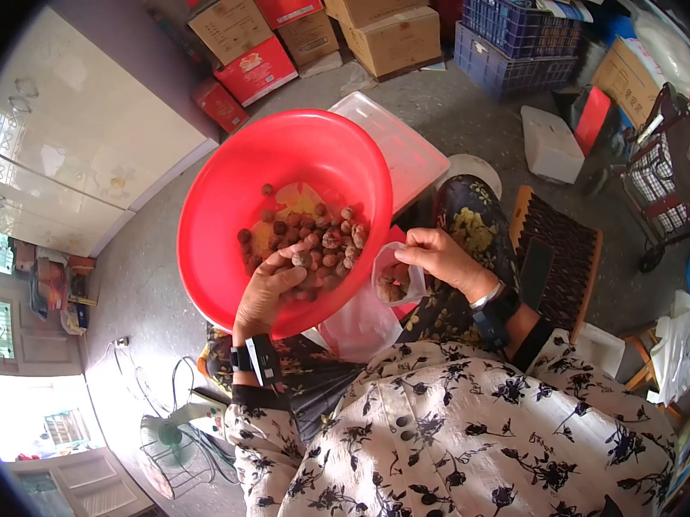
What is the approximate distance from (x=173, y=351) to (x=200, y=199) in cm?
97.3

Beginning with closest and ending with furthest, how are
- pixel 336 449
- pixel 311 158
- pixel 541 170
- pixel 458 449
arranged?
pixel 458 449 < pixel 336 449 < pixel 311 158 < pixel 541 170

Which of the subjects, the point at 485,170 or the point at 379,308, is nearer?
the point at 379,308

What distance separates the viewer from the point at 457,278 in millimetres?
355

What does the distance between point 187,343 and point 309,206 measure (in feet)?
3.201

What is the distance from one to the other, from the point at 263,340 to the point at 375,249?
0.700 ft

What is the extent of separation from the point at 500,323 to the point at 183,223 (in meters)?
0.674

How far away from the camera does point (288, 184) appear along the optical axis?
0.669 meters

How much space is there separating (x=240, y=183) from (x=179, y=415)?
0.968 meters

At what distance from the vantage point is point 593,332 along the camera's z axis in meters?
0.435

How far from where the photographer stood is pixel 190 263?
532 millimetres

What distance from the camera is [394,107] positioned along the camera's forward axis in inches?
40.49

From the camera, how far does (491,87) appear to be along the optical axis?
2.772ft

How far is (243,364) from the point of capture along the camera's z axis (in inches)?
13.25

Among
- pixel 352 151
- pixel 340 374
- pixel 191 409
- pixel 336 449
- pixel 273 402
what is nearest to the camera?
pixel 336 449

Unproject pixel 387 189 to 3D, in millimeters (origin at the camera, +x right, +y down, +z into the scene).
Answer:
(71, -115, 430)

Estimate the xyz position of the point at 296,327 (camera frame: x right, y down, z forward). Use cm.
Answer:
(-7.9, 11.0, 41.2)

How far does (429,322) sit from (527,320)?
0.165m

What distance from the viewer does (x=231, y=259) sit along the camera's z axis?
2.004 ft

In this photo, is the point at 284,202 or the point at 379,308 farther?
the point at 284,202

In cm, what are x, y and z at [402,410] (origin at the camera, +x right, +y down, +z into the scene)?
(6.3, 17.2, 25.9)

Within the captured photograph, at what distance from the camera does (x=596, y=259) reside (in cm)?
44.3
